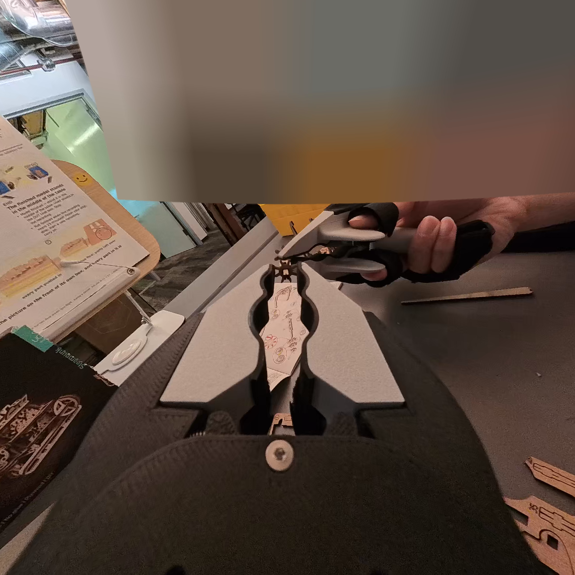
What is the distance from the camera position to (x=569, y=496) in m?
0.123

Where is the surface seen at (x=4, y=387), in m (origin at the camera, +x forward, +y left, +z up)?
(0.273, 0.321, -0.113)

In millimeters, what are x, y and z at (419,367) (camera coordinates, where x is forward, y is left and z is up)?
(73, -40, -24)

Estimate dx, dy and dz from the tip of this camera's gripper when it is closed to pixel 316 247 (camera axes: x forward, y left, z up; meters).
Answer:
(0.269, -0.051, 0.056)

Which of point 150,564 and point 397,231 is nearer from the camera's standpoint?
point 150,564

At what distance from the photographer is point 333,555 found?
38 mm

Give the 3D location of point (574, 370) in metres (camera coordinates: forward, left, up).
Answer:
(0.159, -0.189, -0.055)

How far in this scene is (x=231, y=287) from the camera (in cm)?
51.2

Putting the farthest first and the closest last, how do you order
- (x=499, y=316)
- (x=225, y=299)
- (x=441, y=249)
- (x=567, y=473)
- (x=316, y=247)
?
(x=316, y=247) > (x=499, y=316) > (x=441, y=249) > (x=567, y=473) > (x=225, y=299)

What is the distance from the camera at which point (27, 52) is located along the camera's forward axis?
2.419 meters

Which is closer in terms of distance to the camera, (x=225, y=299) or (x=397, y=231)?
(x=225, y=299)

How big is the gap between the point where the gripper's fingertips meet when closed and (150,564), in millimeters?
130

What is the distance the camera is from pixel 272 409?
241 millimetres

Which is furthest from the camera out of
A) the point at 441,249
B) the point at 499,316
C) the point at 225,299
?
the point at 499,316

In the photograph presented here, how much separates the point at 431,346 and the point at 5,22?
159.70 inches

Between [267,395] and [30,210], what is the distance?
1.478 ft

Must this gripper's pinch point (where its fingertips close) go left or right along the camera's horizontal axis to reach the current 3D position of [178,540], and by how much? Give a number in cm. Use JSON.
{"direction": "left", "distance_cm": 1.7}

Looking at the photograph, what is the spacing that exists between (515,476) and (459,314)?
12.7 cm

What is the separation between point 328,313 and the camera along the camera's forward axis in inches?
3.71

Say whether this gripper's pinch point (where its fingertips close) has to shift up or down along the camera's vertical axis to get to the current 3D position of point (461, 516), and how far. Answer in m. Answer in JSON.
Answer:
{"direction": "down", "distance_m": 0.054}

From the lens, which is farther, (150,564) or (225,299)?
(225,299)

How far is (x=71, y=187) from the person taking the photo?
0.398 metres

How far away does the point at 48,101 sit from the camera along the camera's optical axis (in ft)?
9.365

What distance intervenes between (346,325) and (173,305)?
22.99 inches

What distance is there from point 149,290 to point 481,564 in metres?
4.168

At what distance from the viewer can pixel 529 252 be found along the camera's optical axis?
0.243 metres

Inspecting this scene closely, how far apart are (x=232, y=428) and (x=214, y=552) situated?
0.070 feet
